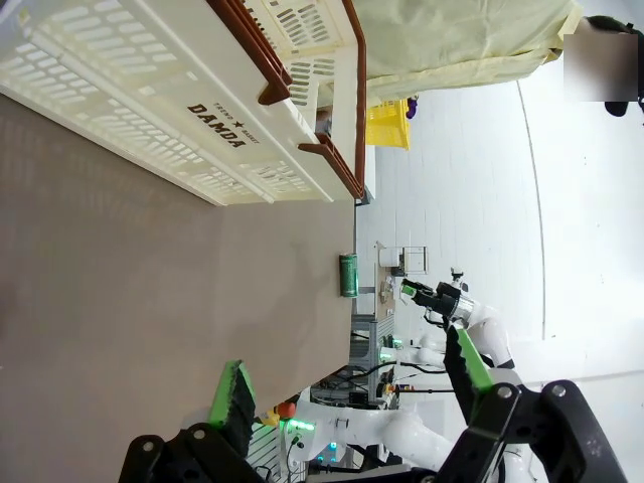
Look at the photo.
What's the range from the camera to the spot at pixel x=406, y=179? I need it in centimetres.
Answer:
Approximately 452 centimetres
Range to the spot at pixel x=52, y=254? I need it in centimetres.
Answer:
Approximately 25 centimetres
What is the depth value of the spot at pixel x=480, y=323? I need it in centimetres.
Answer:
Approximately 97 centimetres
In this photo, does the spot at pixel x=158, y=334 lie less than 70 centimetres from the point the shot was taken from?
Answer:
Yes
